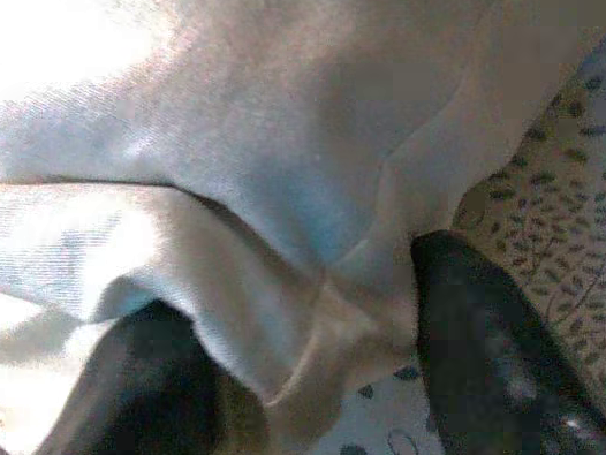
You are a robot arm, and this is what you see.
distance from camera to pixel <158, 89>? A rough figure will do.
6 centimetres
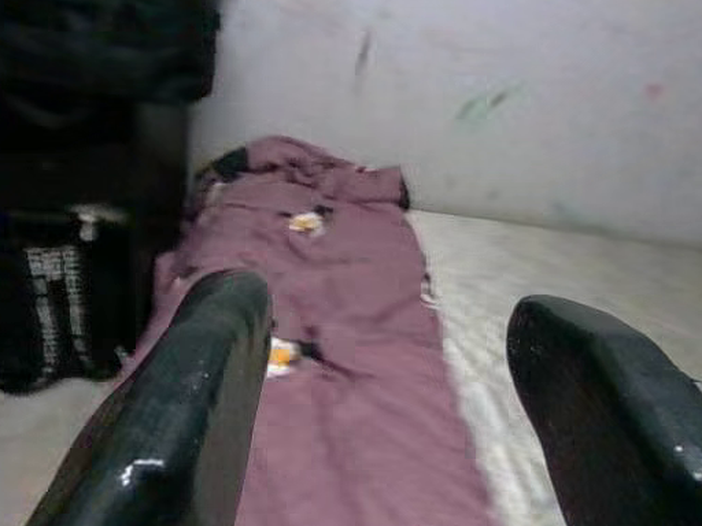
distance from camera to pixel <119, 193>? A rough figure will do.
106 centimetres
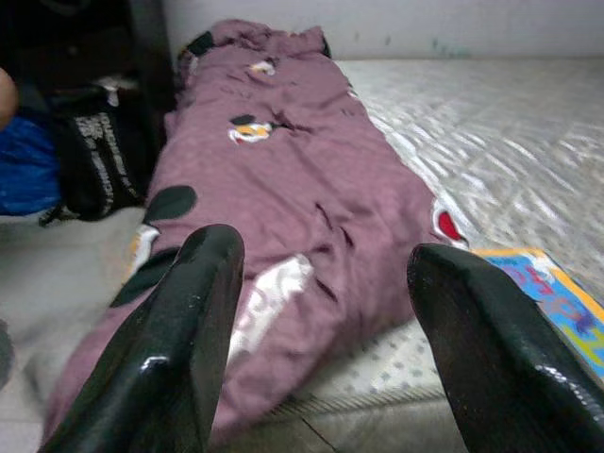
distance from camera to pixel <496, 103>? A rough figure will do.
99 centimetres
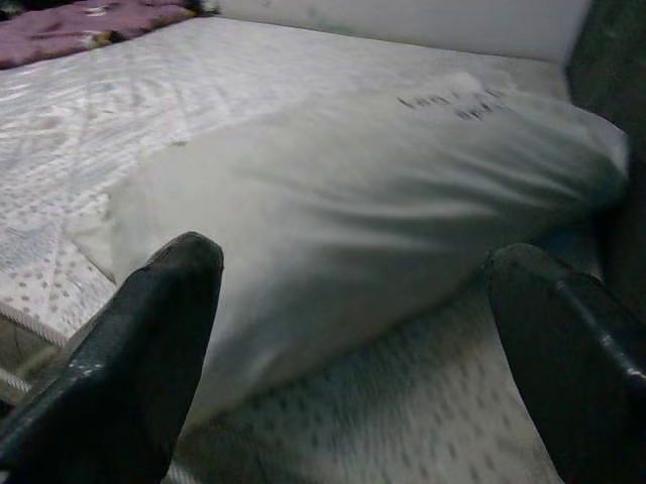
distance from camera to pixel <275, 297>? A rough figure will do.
29 centimetres
